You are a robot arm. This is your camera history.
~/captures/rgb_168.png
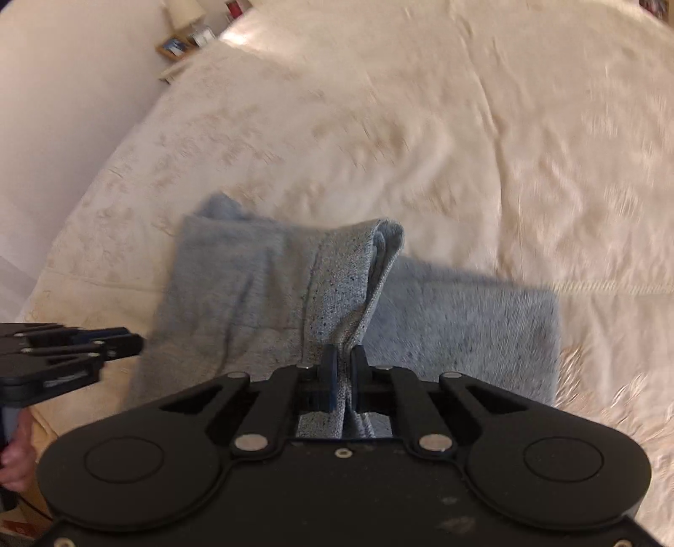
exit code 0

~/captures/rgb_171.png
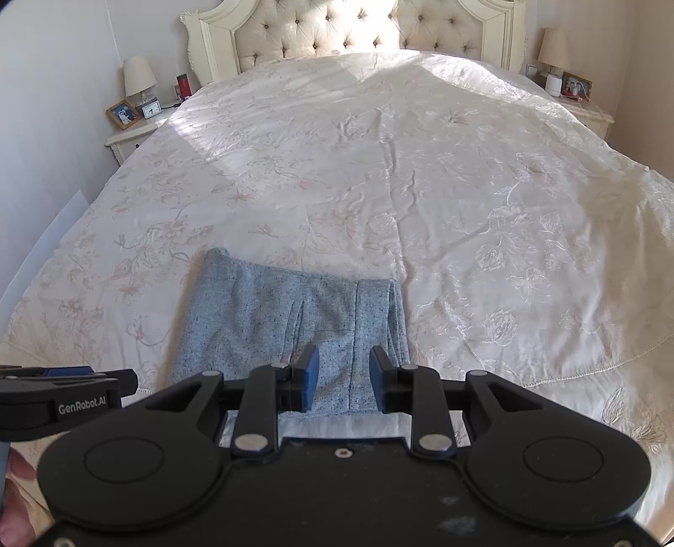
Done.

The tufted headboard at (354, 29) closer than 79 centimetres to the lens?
nope
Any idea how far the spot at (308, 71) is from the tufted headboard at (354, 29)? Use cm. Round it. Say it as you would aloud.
forty-five centimetres
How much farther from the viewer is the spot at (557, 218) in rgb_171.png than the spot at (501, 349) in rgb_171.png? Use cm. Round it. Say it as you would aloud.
fourteen centimetres
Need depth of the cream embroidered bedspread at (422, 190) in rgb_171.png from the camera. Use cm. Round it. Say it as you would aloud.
fifty-eight centimetres
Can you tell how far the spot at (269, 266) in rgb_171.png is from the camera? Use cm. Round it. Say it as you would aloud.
forty-five centimetres
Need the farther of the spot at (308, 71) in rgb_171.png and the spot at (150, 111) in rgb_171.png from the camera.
the spot at (150, 111) in rgb_171.png
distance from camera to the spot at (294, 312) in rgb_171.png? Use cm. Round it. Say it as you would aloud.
thirty-nine centimetres
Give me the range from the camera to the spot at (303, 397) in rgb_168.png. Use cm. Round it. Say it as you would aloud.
nine centimetres
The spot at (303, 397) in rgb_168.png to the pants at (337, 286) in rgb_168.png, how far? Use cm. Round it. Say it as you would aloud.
eight centimetres
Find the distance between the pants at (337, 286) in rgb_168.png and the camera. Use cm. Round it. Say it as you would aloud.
seventeen centimetres
